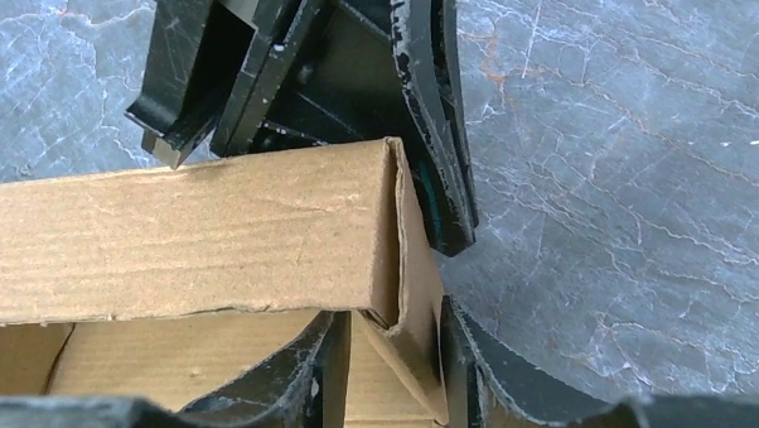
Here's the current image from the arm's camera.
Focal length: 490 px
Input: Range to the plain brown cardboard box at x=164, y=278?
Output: 115 millimeters
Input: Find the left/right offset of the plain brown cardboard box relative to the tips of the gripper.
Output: 53 millimeters to the left
